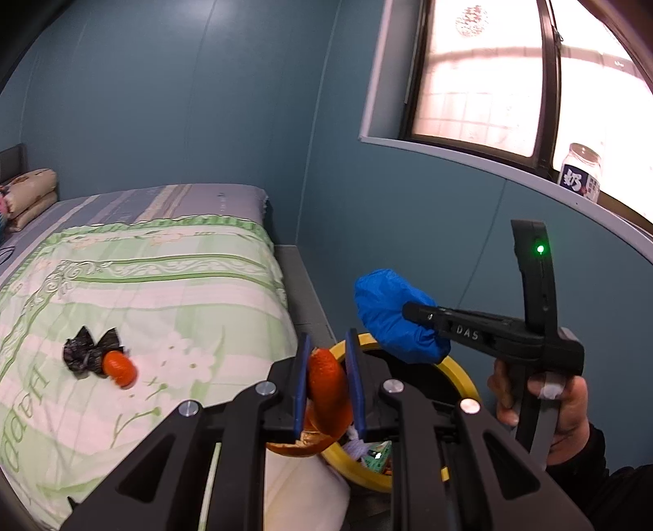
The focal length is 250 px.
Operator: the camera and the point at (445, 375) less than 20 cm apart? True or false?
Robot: false
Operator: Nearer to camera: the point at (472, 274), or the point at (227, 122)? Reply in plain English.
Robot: The point at (472, 274) sits closer.
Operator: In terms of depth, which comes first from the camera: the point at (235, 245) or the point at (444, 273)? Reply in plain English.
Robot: Pretty sure it's the point at (444, 273).
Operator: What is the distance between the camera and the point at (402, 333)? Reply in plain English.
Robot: I'd estimate 23.0 cm.
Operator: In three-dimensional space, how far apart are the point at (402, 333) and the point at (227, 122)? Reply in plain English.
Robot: Looks like 167.2 cm.
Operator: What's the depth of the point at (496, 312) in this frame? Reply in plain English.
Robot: The depth is 37.2 cm.
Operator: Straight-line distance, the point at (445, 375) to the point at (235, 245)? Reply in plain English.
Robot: My estimate is 58.9 cm.
